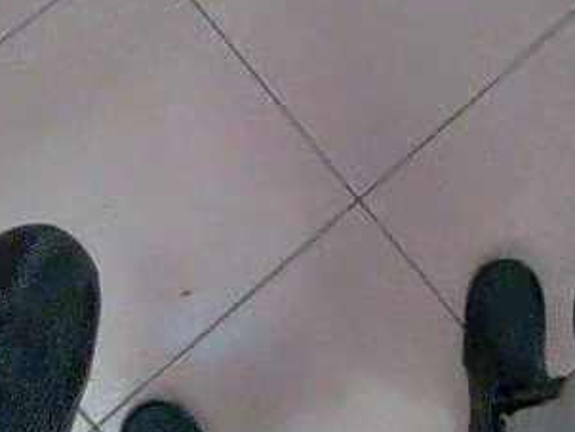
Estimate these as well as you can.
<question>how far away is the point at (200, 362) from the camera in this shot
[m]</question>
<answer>0.65 metres.</answer>
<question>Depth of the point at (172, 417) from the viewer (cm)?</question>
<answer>Approximately 65 centimetres.</answer>
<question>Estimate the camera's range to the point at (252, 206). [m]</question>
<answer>0.66 metres or so.</answer>
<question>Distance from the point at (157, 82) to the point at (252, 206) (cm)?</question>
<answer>Roughly 13 centimetres.</answer>
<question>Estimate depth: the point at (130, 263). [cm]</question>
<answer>Roughly 64 centimetres from the viewpoint.</answer>
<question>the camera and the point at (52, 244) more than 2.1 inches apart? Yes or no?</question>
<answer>yes</answer>
